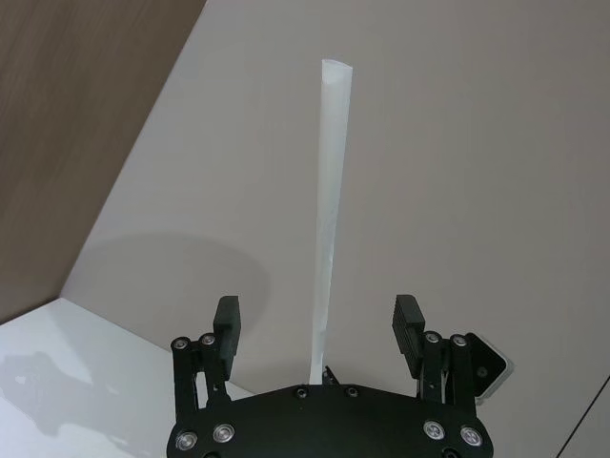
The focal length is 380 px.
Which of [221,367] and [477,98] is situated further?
[477,98]

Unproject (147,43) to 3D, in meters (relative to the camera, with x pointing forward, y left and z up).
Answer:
(0.534, 0.225, 0.269)

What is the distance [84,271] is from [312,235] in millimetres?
431

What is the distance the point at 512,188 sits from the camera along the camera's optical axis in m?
0.651

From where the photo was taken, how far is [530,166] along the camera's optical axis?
0.644 metres

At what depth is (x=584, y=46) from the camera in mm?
609

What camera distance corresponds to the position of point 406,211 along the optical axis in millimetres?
661

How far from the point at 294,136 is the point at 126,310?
452 mm

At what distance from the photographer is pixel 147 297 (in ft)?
2.313

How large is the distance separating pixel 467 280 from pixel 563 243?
0.597ft

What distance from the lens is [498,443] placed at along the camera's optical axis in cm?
73.8

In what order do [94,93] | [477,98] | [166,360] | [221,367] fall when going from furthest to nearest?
1. [166,360]
2. [477,98]
3. [94,93]
4. [221,367]

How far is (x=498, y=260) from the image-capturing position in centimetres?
67.4

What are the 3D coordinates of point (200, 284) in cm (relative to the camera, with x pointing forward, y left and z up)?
(70.1, 19.3, -10.0)

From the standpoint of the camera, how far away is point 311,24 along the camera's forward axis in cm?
61.7

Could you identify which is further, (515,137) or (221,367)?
(515,137)

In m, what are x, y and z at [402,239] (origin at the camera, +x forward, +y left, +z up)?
(0.669, -0.176, -0.014)

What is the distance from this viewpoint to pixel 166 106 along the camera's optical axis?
0.648 metres

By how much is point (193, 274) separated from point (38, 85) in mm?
393

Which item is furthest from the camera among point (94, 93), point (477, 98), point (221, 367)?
point (477, 98)

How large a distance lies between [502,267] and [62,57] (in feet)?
2.381

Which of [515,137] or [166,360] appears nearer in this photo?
[515,137]

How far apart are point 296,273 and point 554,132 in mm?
508
